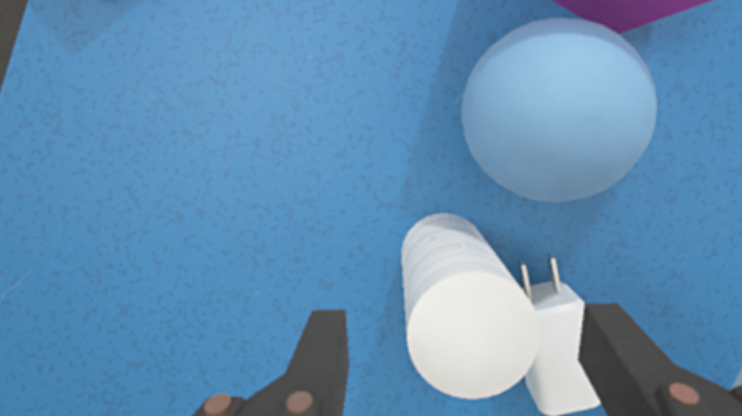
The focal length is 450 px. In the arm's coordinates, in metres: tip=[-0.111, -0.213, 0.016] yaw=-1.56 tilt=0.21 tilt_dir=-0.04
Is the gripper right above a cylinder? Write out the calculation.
Cylinder: pixel (464, 310)
Spot straight below the gripper: (456, 312)
Offset right in the image ≈ 0.002 m
Offset up in the image ≈ 0.000 m
Image right, in the arm's axes = (cos(yaw), sin(yaw)) = (cos(-1.56), sin(-1.56)) = (0.011, -1.000)
Image up, in the arm's axes = (-sin(yaw), cos(yaw)) = (1.000, 0.011)
Move = offset right × image right + offset up × image up = 0.002 × (0.011, -1.000) + 0.000 × (1.000, 0.011) = (0.000, -0.002) m
Target = tip + move = (-0.111, -0.213) + (0.000, -0.002) = (-0.111, -0.215) m
Length of the move = √(0.000² + (-0.002)²) = 0.002 m
Lined up (within 0.02 m)? 0.002 < 0.02, so yes
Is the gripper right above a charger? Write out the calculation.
Charger: pixel (558, 347)
Spot straight below the gripper: (456, 312)
Offset right in the image ≈ 0.048 m
Offset up in the image ≈ -0.039 m
Image right, in the arm's axes = (cos(yaw), sin(yaw)) = (cos(-1.56), sin(-1.56)) = (0.011, -1.000)
Image up, in the arm's axes = (-sin(yaw), cos(yaw)) = (1.000, 0.011)
Move = offset right × image right + offset up × image up = 0.048 × (0.011, -1.000) + (-0.039) × (1.000, 0.011) = (-0.038, -0.048) m
Target = tip + move = (-0.111, -0.213) + (-0.038, -0.048) = (-0.149, -0.261) m
Length of the move = √((-0.038)² + (-0.048)²) = 0.061 m
Lined up (within 0.02 m)? 0.061 ≥ 0.02, so no
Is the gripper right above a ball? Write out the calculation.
Ball: pixel (559, 109)
Spot straight below the gripper: (456, 312)
Offset right in the image ≈ 0.033 m
Offset up in the image ≈ 0.058 m
Image right, in the arm's axes = (cos(yaw), sin(yaw)) = (cos(-1.56), sin(-1.56)) = (0.011, -1.000)
Image up, in the arm's axes = (-sin(yaw), cos(yaw)) = (1.000, 0.011)
Move = offset right × image right + offset up × image up = 0.033 × (0.011, -1.000) + 0.058 × (1.000, 0.011) = (0.058, -0.032) m
Target = tip + move = (-0.111, -0.213) + (0.058, -0.032) = (-0.053, -0.245) m
Length of the move = √(0.058² + (-0.032)²) = 0.066 m
Lined up (within 0.02 m)? 0.066 ≥ 0.02, so no
